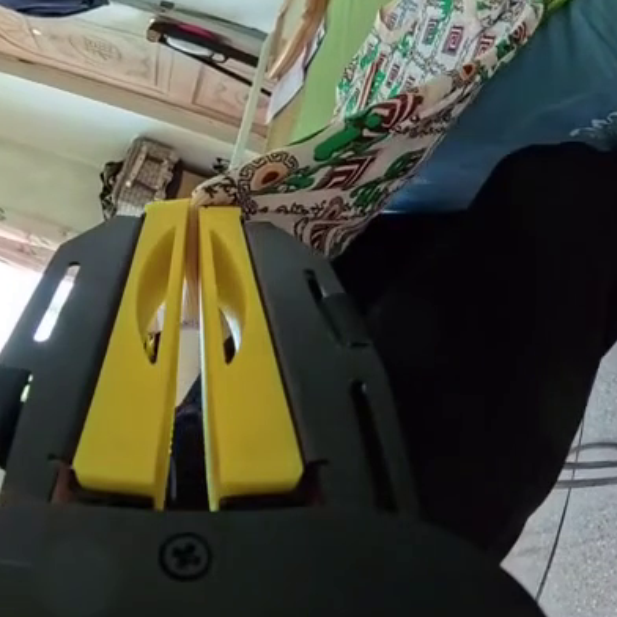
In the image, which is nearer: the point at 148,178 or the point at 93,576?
the point at 93,576

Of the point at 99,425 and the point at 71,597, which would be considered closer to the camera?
the point at 71,597

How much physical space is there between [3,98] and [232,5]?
184.7 centimetres

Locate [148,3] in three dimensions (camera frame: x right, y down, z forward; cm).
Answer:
(-57.2, -117.4, 135.2)

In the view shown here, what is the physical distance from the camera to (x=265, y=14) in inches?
55.14

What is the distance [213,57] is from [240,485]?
5.954 ft

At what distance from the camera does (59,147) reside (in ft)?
9.017

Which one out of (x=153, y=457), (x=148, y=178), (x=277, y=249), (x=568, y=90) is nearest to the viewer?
(x=153, y=457)

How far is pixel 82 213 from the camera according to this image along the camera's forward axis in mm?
2951

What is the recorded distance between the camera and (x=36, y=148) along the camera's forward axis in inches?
109.92

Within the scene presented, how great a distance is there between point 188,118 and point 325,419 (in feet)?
8.321

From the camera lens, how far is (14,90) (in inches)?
79.60

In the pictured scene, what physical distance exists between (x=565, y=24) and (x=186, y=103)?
2224 millimetres

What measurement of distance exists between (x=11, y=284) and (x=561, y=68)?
3640mm

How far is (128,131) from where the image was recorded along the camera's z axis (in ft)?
7.881

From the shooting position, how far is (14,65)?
183.4 centimetres

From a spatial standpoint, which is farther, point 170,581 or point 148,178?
point 148,178

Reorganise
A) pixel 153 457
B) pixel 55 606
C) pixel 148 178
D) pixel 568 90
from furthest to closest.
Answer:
pixel 148 178, pixel 568 90, pixel 153 457, pixel 55 606

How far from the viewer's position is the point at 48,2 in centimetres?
116.3

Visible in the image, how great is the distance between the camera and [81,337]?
7.3 cm

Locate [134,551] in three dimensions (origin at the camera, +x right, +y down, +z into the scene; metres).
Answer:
(-0.019, 0.031, 0.048)

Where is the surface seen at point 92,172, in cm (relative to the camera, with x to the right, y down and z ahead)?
(-163.9, -101.9, 296.7)

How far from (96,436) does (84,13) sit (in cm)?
203.5
